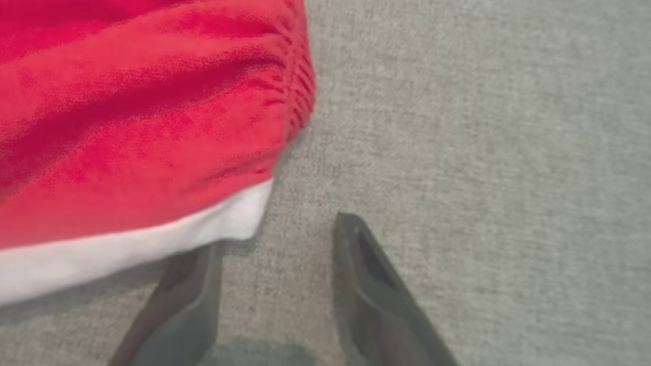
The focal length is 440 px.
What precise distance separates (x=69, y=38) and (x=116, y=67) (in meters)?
0.018

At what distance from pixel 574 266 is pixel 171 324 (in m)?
0.091

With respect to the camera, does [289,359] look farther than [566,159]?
No

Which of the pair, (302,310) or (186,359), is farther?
(302,310)

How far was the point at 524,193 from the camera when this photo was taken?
0.368 ft

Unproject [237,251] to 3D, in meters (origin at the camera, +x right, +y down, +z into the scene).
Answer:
(-0.020, 0.015, 0.096)

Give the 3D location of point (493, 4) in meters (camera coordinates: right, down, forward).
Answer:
(0.051, -0.054, 0.139)

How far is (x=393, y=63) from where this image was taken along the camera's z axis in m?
0.123

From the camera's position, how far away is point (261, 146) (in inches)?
3.25

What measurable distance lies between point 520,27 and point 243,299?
0.369 feet

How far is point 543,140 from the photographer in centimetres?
12.0

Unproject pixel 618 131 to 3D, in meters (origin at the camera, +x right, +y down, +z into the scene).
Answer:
(0.079, -0.014, 0.125)

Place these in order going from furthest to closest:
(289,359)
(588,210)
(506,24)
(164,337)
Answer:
(506,24) > (588,210) > (289,359) > (164,337)

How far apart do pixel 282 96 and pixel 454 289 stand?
0.186 ft

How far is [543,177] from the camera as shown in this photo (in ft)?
0.376

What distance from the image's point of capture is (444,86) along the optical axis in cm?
12.2

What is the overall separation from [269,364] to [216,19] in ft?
0.225

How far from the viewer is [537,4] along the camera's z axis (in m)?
0.142

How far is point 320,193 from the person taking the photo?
0.343 feet

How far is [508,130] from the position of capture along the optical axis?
0.119 metres

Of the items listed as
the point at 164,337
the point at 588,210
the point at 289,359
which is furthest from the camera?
the point at 588,210
